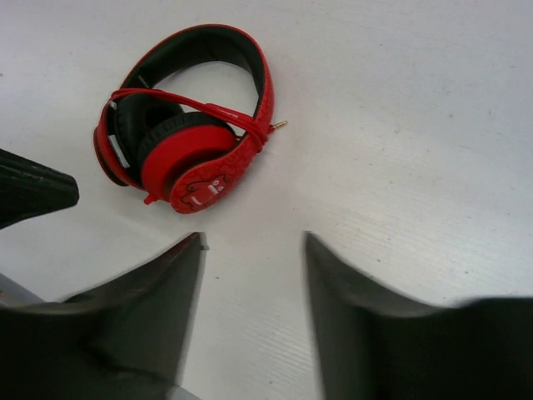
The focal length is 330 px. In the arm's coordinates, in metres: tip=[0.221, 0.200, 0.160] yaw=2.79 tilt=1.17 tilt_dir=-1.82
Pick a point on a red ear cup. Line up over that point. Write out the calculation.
Red ear cup: pixel (189, 139)
Spot straight below the gripper: (295, 267)
Gap right in the picture ~ -0.069 m
Gap up in the picture ~ 0.089 m
Picture right, in the arm's axes = (cos(yaw), sin(yaw)) = (cos(2.79), sin(2.79)) = (-0.939, 0.344)
Picture up, in the arm's axes = (-sin(yaw), cos(yaw)) = (-0.344, -0.939)
Move = gap right * picture right + gap up * picture up = -0.069 * (-0.939, 0.344) + 0.089 * (-0.344, -0.939) = (0.034, -0.107) m
New position = tip + move = (0.221, 0.200) + (0.034, -0.107) = (0.255, 0.093) m
Distance to move = sqrt(0.034**2 + (-0.107)**2) = 0.112 m
Lined up already (within 0.02 m)? 0.112 >= 0.02, so no
